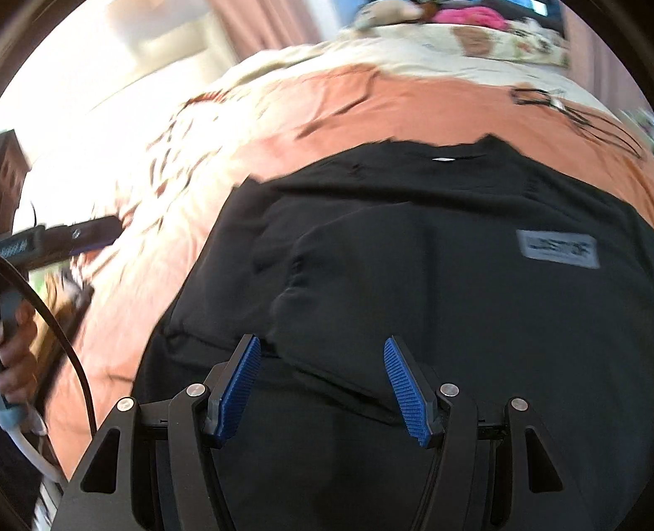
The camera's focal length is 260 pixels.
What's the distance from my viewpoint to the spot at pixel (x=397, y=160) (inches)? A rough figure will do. about 13 in
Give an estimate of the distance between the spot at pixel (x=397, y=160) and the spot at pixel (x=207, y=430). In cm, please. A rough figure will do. about 37 cm
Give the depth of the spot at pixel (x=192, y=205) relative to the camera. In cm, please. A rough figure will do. about 44 cm
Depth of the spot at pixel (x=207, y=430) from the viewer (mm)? about 58 mm
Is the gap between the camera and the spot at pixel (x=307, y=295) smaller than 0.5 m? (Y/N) Y
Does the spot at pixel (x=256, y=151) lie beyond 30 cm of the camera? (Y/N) Y
